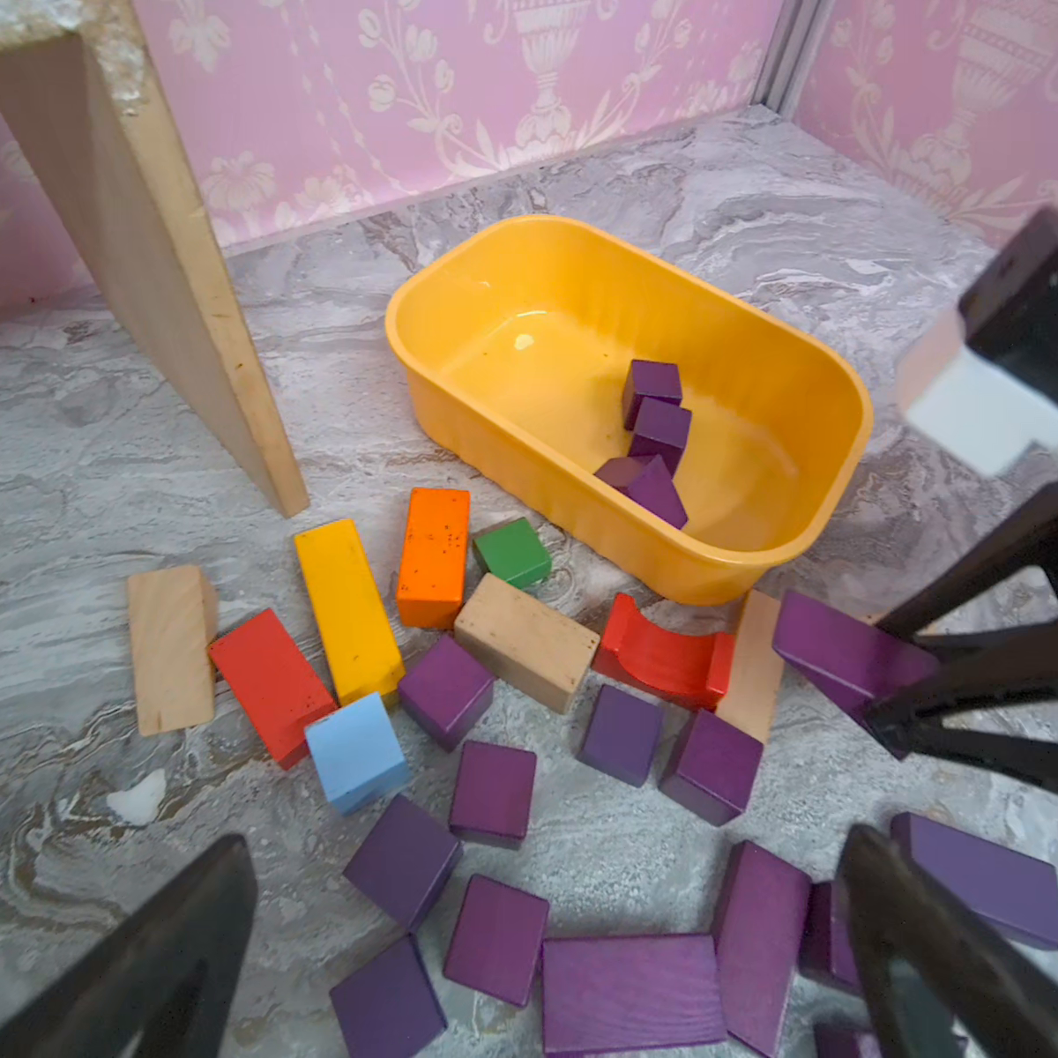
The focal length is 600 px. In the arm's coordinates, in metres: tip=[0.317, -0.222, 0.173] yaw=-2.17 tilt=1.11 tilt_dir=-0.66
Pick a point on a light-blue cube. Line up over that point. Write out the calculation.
Light-blue cube: pixel (353, 750)
Going straight down, the gripper lands at: (505, 924)
Offset right in the image ≈ -0.059 m
Offset up in the image ≈ 0.053 m
Image right, in the arm's axes = (cos(yaw), sin(yaw)) = (cos(-2.17), sin(-2.17)) = (-0.564, -0.826)
Image up, in the arm's axes = (-sin(yaw), cos(yaw)) = (0.826, -0.564)
Move = offset right · image right + offset up · image up = -0.059 · (-0.564, -0.826) + 0.053 · (0.826, -0.564) = (0.077, 0.019) m
New position = tip + move = (0.317, -0.222) + (0.077, 0.019) = (0.394, -0.203) m
Distance to move = √(0.077² + 0.019²) = 0.079 m
Lined up before moving (within 0.02 m)? 0.079 ≥ 0.02, so no
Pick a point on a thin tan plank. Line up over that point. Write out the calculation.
Thin tan plank: pixel (754, 659)
Going straight down, the gripper lands at: (505, 924)
Offset right in the image ≈ 0.115 m
Offset up in the image ≈ 0.100 m
Image right, in the arm's axes = (cos(yaw), sin(yaw)) = (cos(-2.17), sin(-2.17)) = (-0.564, -0.826)
Image up, in the arm's axes = (-sin(yaw), cos(yaw)) = (0.826, -0.564)
Move = offset right · image right + offset up · image up = 0.115 · (-0.564, -0.826) + 0.100 · (0.826, -0.564) = (0.018, -0.151) m
New position = tip + move = (0.317, -0.222) + (0.018, -0.151) = (0.335, -0.373) m
Distance to move = √(0.018² + (-0.151)²) = 0.152 m
Lined up before moving (within 0.02 m)? 0.152 ≥ 0.02, so no
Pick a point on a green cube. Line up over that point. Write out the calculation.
Green cube: pixel (512, 550)
Going straight down, the gripper lands at: (505, 924)
Offset right in the image ≈ -0.001 m
Offset up in the image ≈ 0.151 m
Image right, in the arm's axes = (cos(yaw), sin(yaw)) = (cos(-2.17), sin(-2.17)) = (-0.564, -0.826)
Image up, in the arm's axes = (-sin(yaw), cos(yaw)) = (0.826, -0.564)
Move = offset right · image right + offset up · image up = -0.001 · (-0.564, -0.826) + 0.151 · (0.826, -0.564) = (0.125, -0.084) m
New position = tip + move = (0.317, -0.222) + (0.125, -0.084) = (0.442, -0.306) m
Distance to move = √(0.125² + (-0.084)²) = 0.151 m
Lined up before moving (within 0.02 m)? 0.151 ≥ 0.02, so no
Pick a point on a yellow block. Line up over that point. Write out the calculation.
Yellow block: pixel (345, 609)
Going straight down, the gripper lands at: (505, 924)
Offset right in the image ≈ -0.077 m
Offset up in the image ≈ 0.116 m
Image right, in the arm's axes = (cos(yaw), sin(yaw)) = (cos(-2.17), sin(-2.17)) = (-0.564, -0.826)
Image up, in the arm's axes = (-sin(yaw), cos(yaw)) = (0.826, -0.564)
Move = offset right · image right + offset up · image up = -0.077 · (-0.564, -0.826) + 0.116 · (0.826, -0.564) = (0.139, -0.002) m
New position = tip + move = (0.317, -0.222) + (0.139, -0.002) = (0.456, -0.224) m
Distance to move = √(0.139² + (-0.002)²) = 0.139 m
Lined up before moving (within 0.02 m)? 0.139 ≥ 0.02, so no
